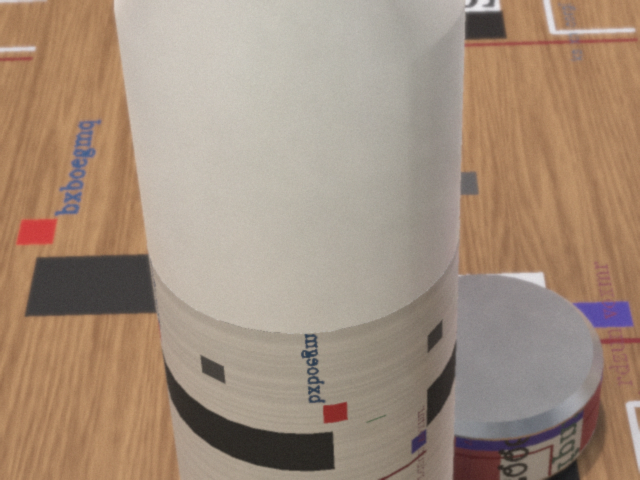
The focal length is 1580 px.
Input: Give me the depth of the can at (521, 380). Reply in plain English.
Output: The depth of the can at (521, 380) is 56.1 cm.
Input: how far is it the can at (521, 380) to pixel (456, 137)
Reply in plain English.
Output: The actual distance between the can at (521, 380) and pixel (456, 137) is close to 17.7 cm.
Input: Q: distance between pixel (366, 109) and pixel (406, 428)? Reply in plain English.
Output: The distance of pixel (366, 109) from pixel (406, 428) is about 11.7 cm.
Input: Which sits further from the lens, pixel (153, 350) or pixel (376, 334)? Reply in plain English.
Output: Checking pixel (376, 334) against pixel (153, 350), the farther from the camera turns out to be pixel (153, 350).
